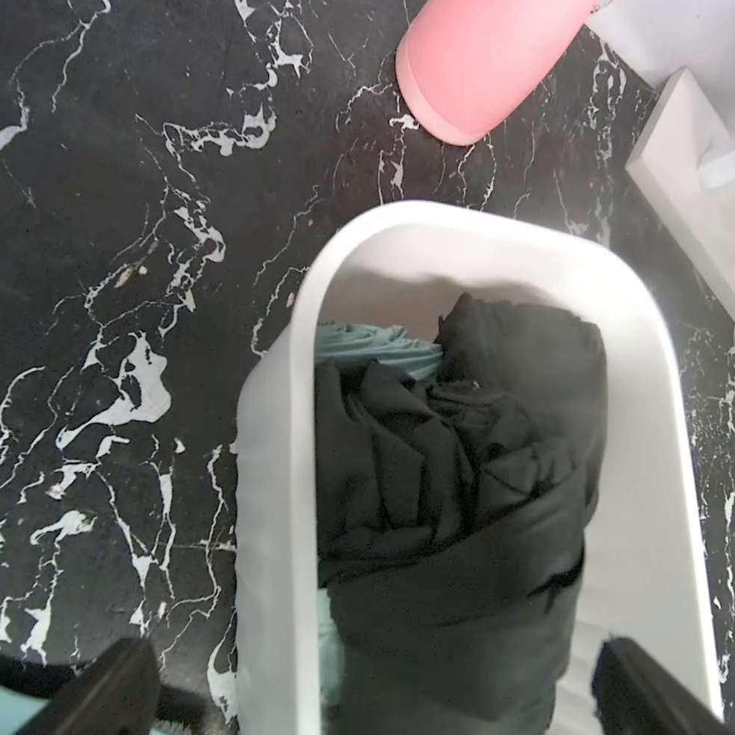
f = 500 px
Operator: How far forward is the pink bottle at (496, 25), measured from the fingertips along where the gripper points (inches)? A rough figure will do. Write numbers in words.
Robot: ten inches
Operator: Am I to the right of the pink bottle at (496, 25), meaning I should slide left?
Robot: no
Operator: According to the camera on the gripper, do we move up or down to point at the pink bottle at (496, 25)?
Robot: up
